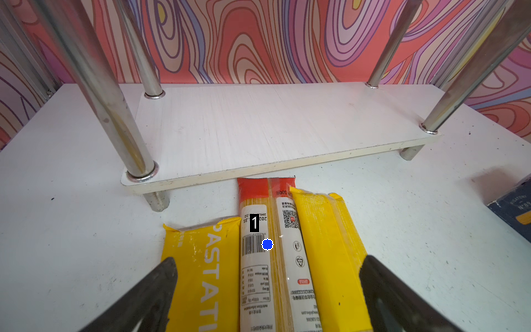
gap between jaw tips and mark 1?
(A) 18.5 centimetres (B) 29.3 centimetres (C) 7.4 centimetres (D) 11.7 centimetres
(D)
